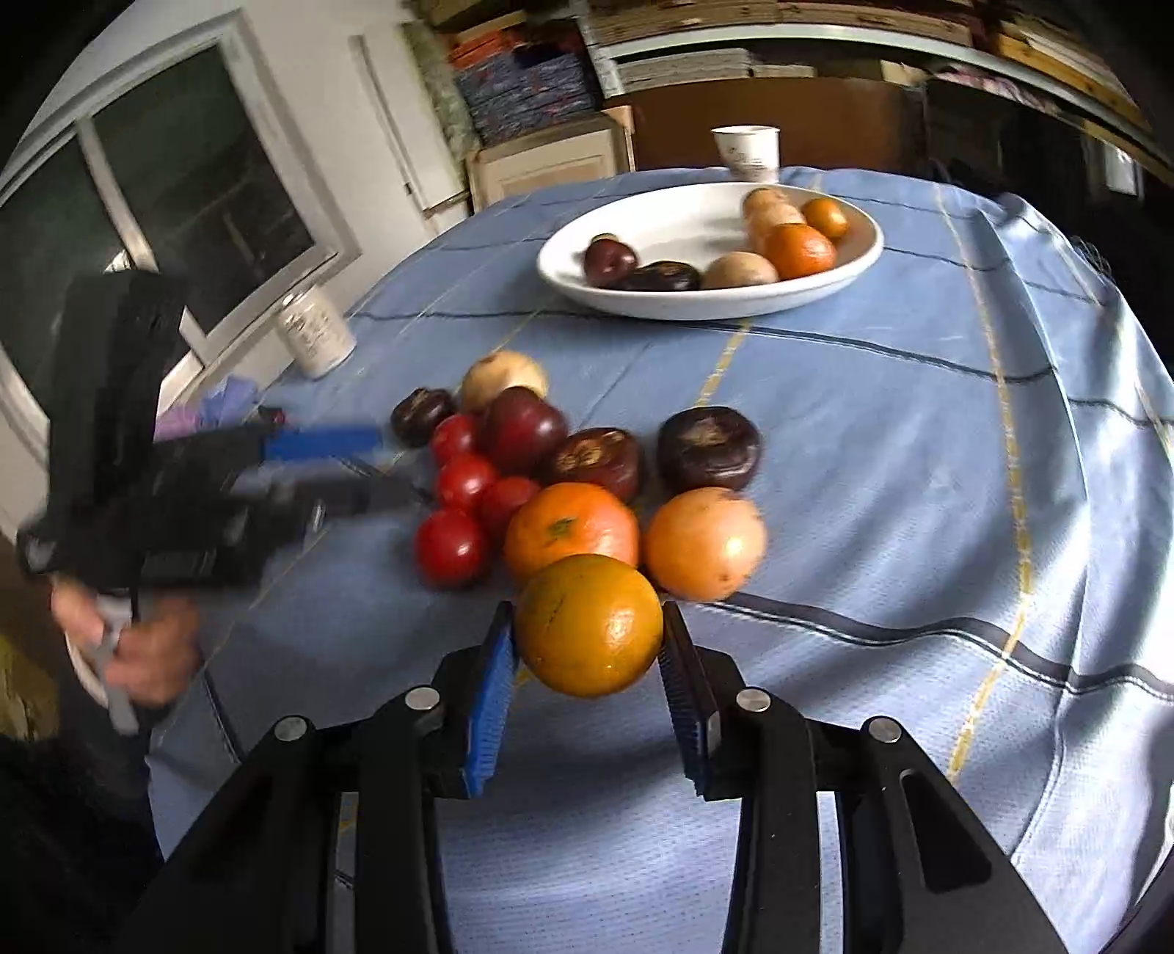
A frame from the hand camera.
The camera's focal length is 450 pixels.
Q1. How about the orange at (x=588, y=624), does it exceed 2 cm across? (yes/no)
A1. yes

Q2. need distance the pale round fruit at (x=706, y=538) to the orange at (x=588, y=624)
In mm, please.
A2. 54 mm

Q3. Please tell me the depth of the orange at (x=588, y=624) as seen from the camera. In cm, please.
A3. 9.8 cm

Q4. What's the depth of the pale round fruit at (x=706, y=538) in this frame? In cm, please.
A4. 13.5 cm

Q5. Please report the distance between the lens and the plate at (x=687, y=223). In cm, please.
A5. 35.2 cm

